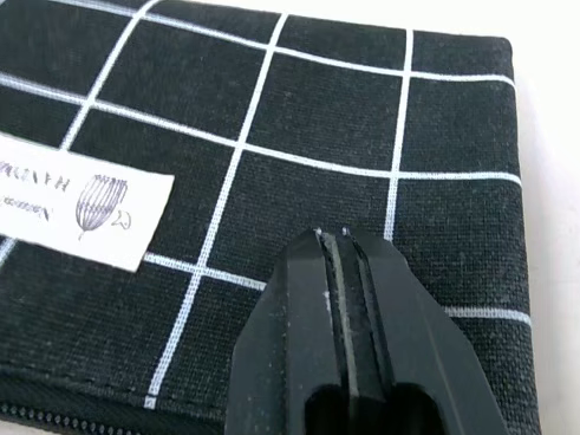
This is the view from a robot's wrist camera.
Q1. Pick the nearer of the point at [124, 254] and the point at [514, 8].
A1. The point at [124, 254] is closest.

Q2. Pick the nearer of the point at [102, 7] and the point at [378, 276].
A2. The point at [378, 276] is closest.

Q3. Pick the nearer of the point at [491, 155] and the point at [92, 397].
A3. The point at [92, 397] is closest.

Q4. what is distance between the point at [102, 7] and the point at [88, 368]
A rough figure will do.
A4. Close to 105 mm.

Q5. Please give distance of the point at [92, 397] from the point at [491, 155]. A rough figure will do.
A5. Somewhere around 105 mm.

Q6. From this vantage point, how far off is the point at [88, 368]? A rough figure will do.
A6. It's 87 mm away.

Q7. how far between the point at [378, 276] and the point at [514, 8]
A rough figure will do.
A7. It comes to 144 mm.

